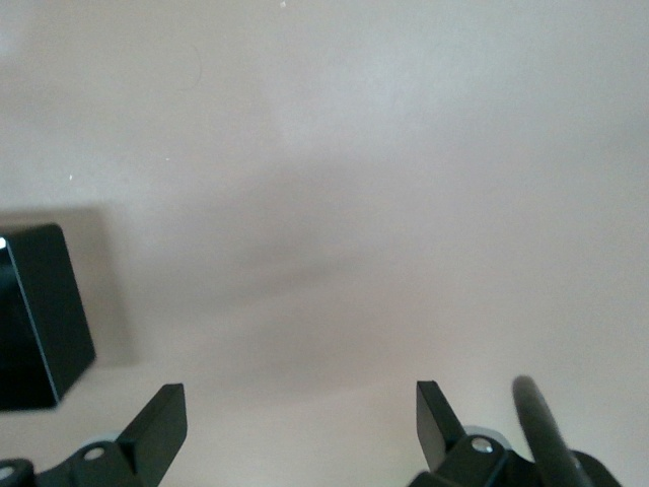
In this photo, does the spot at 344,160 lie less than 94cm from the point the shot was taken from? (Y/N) Y
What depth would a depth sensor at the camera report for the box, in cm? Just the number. 48.1
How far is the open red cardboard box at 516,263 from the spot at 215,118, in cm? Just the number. open red cardboard box not found
